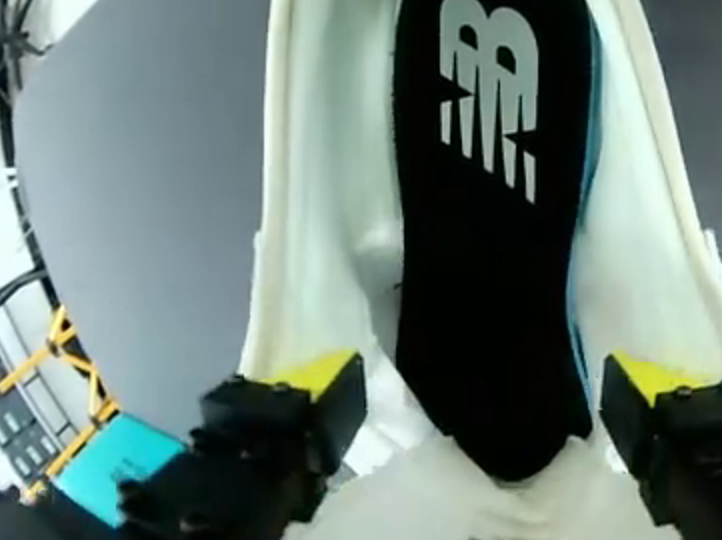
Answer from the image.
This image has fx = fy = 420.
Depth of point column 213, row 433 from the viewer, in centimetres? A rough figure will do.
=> Roughly 8 centimetres.
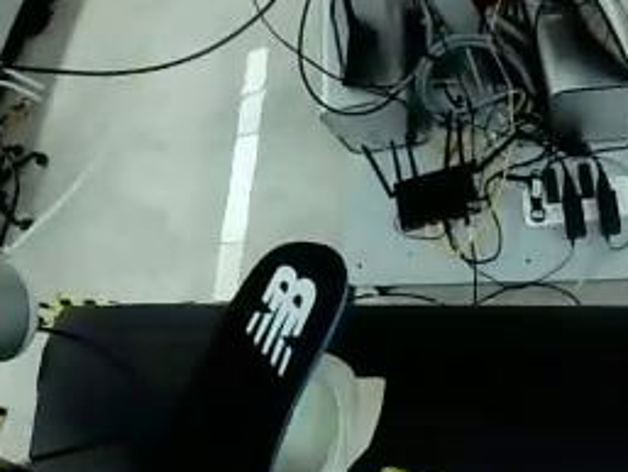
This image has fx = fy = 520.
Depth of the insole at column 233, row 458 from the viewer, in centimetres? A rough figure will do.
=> Roughly 23 centimetres.
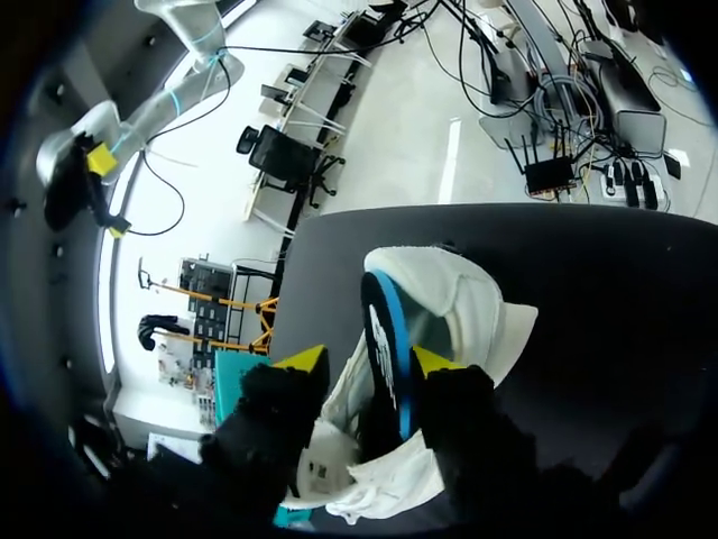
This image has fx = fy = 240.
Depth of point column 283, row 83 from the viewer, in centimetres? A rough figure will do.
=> Roughly 243 centimetres.
